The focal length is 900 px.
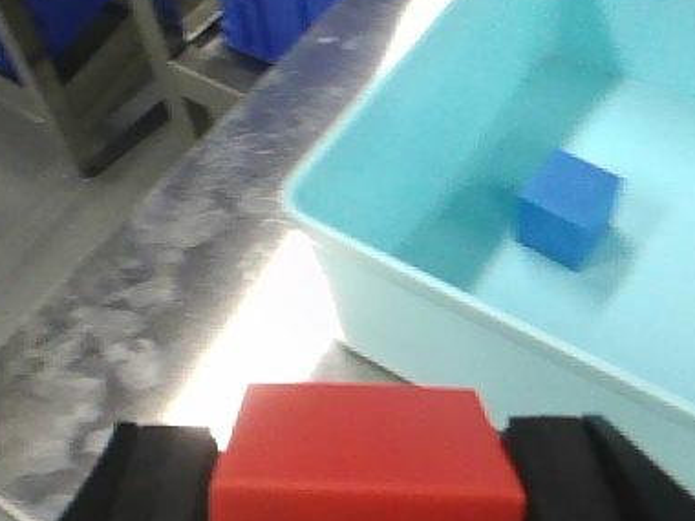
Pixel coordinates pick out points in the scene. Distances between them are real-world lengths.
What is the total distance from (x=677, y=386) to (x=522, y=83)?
0.613ft

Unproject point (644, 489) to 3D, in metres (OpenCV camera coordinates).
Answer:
(0.031, 0.024, 0.095)

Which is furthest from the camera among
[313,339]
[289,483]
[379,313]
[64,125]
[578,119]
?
[64,125]

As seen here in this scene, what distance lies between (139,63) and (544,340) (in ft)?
4.37

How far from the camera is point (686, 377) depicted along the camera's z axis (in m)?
0.38

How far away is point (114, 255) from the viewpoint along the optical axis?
1.433ft

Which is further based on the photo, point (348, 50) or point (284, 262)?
point (348, 50)

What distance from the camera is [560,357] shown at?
0.29 m

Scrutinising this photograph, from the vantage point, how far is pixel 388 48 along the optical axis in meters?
0.52

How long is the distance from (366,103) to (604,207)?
4.62 inches

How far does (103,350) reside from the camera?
411 millimetres

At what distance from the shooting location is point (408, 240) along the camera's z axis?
0.43 meters

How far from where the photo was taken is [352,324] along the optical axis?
1.239 feet

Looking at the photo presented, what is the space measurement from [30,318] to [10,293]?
100.7 cm

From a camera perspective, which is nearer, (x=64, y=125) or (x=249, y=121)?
(x=249, y=121)

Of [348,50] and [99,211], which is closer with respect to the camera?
[348,50]

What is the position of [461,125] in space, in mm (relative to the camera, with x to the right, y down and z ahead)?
(55, -66, 435)

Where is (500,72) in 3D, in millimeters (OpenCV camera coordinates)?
(77, -95, 453)

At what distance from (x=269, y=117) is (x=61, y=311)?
0.15 metres

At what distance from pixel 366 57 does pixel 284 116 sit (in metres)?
0.06

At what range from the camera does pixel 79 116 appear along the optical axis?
4.785 ft

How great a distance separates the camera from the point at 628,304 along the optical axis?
399mm

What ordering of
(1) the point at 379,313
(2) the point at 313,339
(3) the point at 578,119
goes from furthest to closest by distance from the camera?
1. (3) the point at 578,119
2. (2) the point at 313,339
3. (1) the point at 379,313
